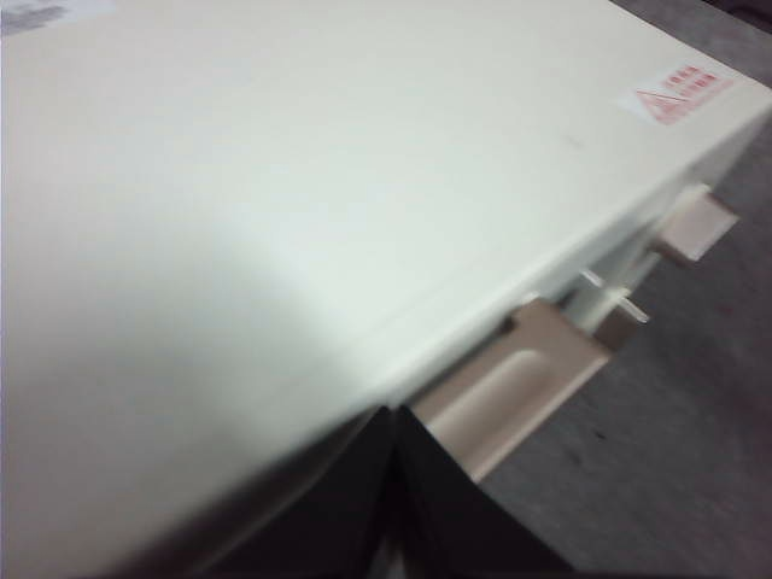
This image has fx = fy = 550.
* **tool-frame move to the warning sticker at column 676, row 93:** 10.0 centimetres right, 6.8 centimetres up, 10.6 centimetres forward
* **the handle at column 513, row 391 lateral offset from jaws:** 2.8 centimetres right
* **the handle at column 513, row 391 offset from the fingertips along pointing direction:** 1.4 centimetres
